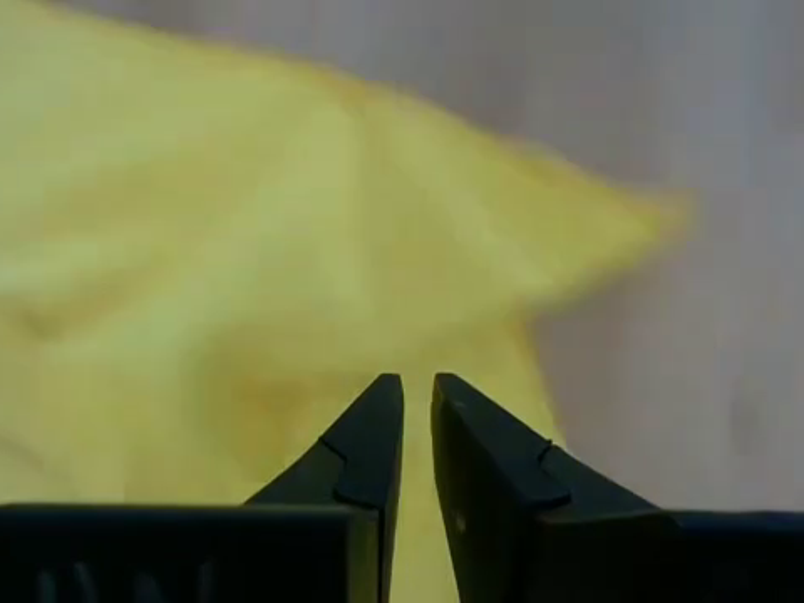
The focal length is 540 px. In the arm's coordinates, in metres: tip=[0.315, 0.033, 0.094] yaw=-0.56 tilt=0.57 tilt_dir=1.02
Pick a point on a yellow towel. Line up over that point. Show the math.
Yellow towel: pixel (166, 252)
Going straight down, the gripper lands at: (400, 414)
Offset right in the image: about -0.092 m
Offset up in the image: about 0.064 m
Image right, in the arm's axes = (cos(yaw), sin(yaw)) = (cos(-0.56), sin(-0.56)) = (0.847, -0.531)
Image up, in the arm's axes = (-sin(yaw), cos(yaw)) = (0.531, 0.847)
Move = offset right * image right + offset up * image up = -0.092 * (0.847, -0.531) + 0.064 * (0.531, 0.847) = (-0.044, 0.103) m
Target = tip + move = (0.315, 0.033) + (-0.044, 0.103) = (0.271, 0.136) m
Distance to move = sqrt((-0.044)^2 + 0.103^2) = 0.112 m
Already lined up (within 0.02 m)? 0.112 >= 0.02, so no
